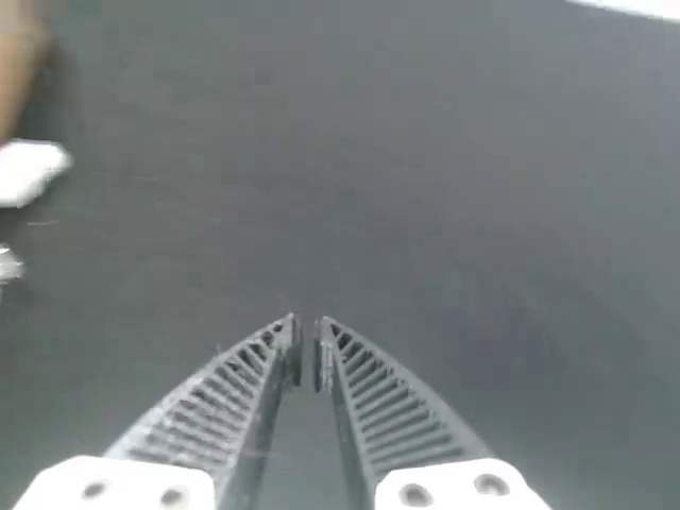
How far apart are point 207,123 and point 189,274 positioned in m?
0.101

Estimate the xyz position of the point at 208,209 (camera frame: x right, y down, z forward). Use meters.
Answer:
(-0.073, -0.024, 0.286)

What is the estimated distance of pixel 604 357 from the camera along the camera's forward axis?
0.924ft

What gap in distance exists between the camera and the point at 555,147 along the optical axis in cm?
33.5

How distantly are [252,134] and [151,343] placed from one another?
14.1 centimetres

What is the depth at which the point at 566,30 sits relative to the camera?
38.2 cm

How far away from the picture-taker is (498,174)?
319 millimetres

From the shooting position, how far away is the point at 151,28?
0.334m

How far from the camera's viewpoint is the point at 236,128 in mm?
309

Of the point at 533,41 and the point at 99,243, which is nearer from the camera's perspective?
the point at 99,243

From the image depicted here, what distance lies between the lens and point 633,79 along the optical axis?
36.8 cm

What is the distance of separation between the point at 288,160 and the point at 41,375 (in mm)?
179

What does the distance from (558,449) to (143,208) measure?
0.264 m

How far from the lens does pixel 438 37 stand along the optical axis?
36.1cm

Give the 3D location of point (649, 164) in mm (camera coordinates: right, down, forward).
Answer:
(222, -61, 340)

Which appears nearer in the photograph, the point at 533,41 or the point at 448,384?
the point at 448,384

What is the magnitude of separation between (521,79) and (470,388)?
0.229 metres

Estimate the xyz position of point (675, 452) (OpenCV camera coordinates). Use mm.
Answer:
(186, 109, 261)

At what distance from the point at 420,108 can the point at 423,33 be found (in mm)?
71

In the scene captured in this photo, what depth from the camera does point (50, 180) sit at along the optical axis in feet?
0.943

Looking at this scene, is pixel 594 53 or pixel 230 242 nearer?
pixel 230 242
